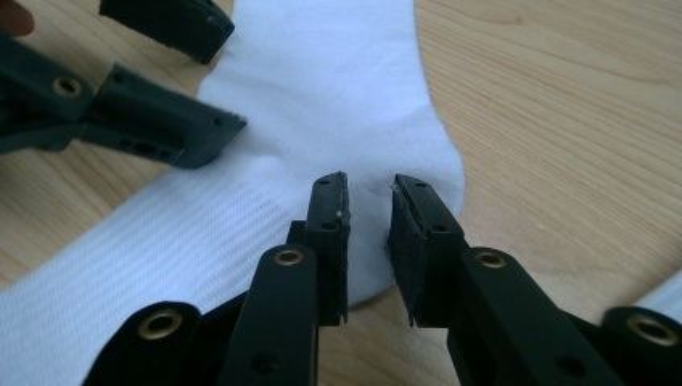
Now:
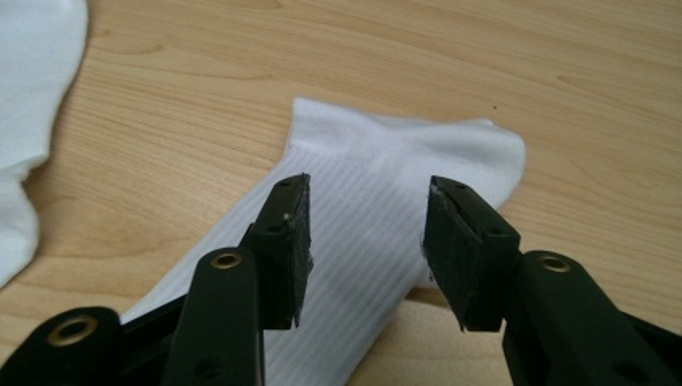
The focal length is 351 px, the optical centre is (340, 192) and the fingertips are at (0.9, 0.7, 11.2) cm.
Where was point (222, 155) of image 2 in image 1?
[631, 171]
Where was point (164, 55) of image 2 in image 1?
[527, 30]
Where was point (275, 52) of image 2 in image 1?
[663, 51]
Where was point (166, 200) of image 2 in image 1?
[574, 213]
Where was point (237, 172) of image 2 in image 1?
[655, 199]
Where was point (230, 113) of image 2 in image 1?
[627, 119]
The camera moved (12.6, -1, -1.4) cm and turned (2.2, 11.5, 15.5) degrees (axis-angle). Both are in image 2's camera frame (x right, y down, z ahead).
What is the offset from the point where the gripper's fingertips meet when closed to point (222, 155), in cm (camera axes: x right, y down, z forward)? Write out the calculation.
In image 1: (631, 171)
Lens distortion: small
Corrected for the turn = (631, 171) rotated by (-2.2, -11.5, -15.5) degrees = (516, 128)
Disparity in x = 516 - 222 = 294 px
Pixels from centre = 516 - 340 = 176 px
Depth = (focal length * move right - pixels from centre * move ahead) / disparity = (351 * 12.6 - 176 * (-1.4)) / 294 = (4422.6 - (-246.4)) / 294 = 4669 / 294 = 15.9 cm
Right of the camera = (x - centre x) * depth / focal length = (222 - 340) * 15.9 / 351 = -5.3 cm
Down from the camera = (y - centre y) * depth / focal length = (155 - 192) * 15.9 / 351 = -1.7 cm
Offset = (right, down, depth) - fingertips = (-5.3, -1.7, 15.9) - (0.9, 0.7, 11.2) = (-6.2, -2.4, 4.7) cm
Between the fingers? no
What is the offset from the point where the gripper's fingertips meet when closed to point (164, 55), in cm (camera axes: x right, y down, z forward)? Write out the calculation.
In image 1: (527, 30)
Lens distortion: small
Corrected for the turn = (527, 30) rotated by (-2.2, -11.5, -15.5) degrees = (400, 25)
Disparity in x = 400 - 164 = 236 px
Pixels from centre = 400 - 340 = 60 px
Depth = (focal length * move right - pixels from centre * move ahead) / disparity = (351 * 12.6 - 60 * (-1.4)) / 236 = (4422.6 - (-84)) / 236 = 4506.6 / 236 = 19.1 cm
Right of the camera = (x - centre x) * depth / focal length = (164 - 340) * 19.1 / 351 = -9.6 cm
Down from the camera = (y - centre y) * depth / focal length = (55 - 192) * 19.1 / 351 = -7.5 cm
Offset = (right, down, depth) - fingertips = (-9.6, -7.5, 19.1) - (0.9, 0.7, 11.2) = (-10.5, -8.2, 7.9) cm
Between the fingers? no
